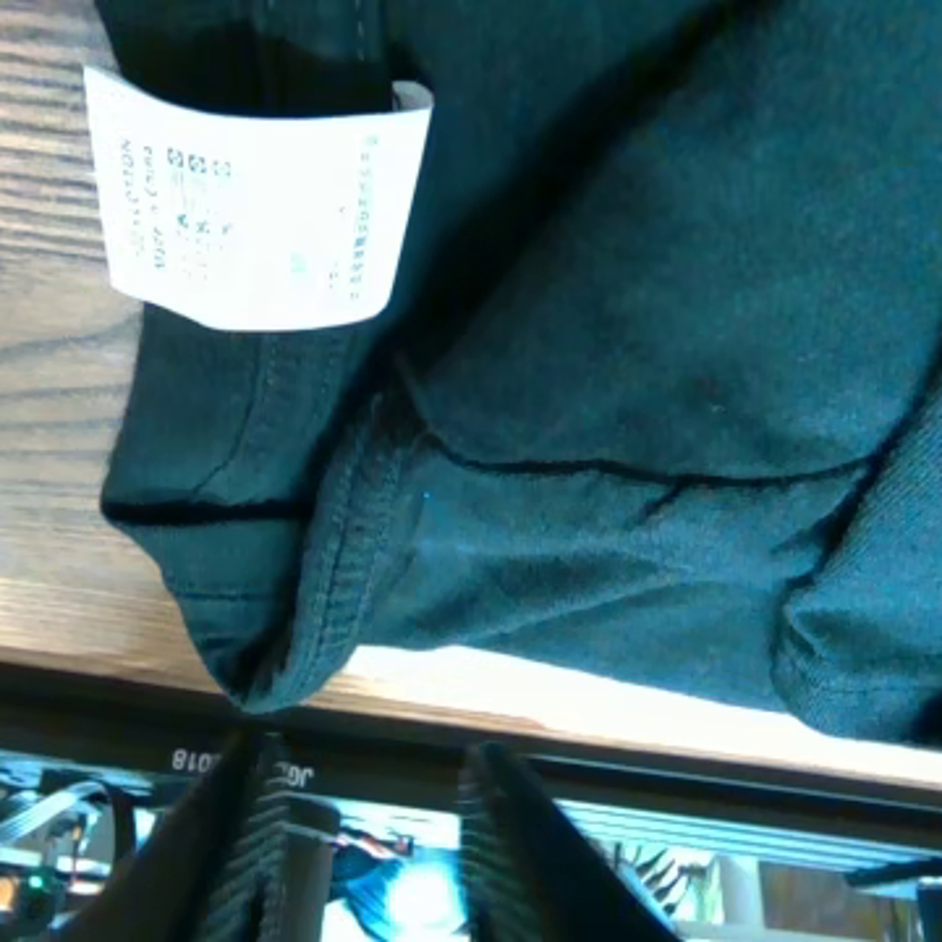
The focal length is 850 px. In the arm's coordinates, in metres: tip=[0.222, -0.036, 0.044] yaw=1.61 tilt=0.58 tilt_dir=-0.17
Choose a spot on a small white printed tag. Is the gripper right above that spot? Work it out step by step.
Small white printed tag: at (257, 223)
Where the gripper would land: (418, 431)
Gap right in the picture: about -0.019 m
Gap up in the picture: about 0.037 m
Picture right, in the arm's axes = (cos(yaw), sin(yaw)) = (cos(1.61), sin(1.61)) = (-0.039, 0.999)
Picture up, in the arm's axes = (-sin(yaw), cos(yaw)) = (-0.999, -0.039)
Move = gap right * picture right + gap up * picture up = -0.019 * (-0.039, 0.999) + 0.037 * (-0.999, -0.039) = (-0.036, -0.020) m
Target = tip + move = (0.222, -0.036) + (-0.036, -0.020) = (0.186, -0.056) m
Distance to move = sqrt((-0.036)^2 + (-0.020)^2) = 0.041 m
Lined up (within 0.02 m)? 0.041 >= 0.02, so no
